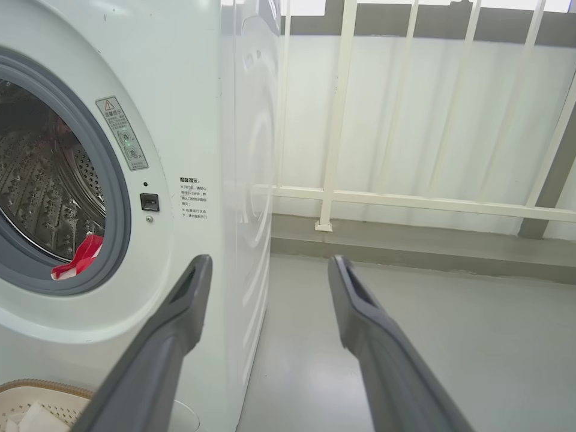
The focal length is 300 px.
The depth of the surface at (301,90) is 128 cm.
The camera sees the surface at (374,92) at a depth of 126 cm.
The vector from the surface at (321,24) to the surface at (440,296) has a length of 112 cm.
The surface at (363,251) is more remote from the camera than the surface at (72,192) by 50 cm.
From the look of it, the surface at (321,24) is 120 cm from the camera.
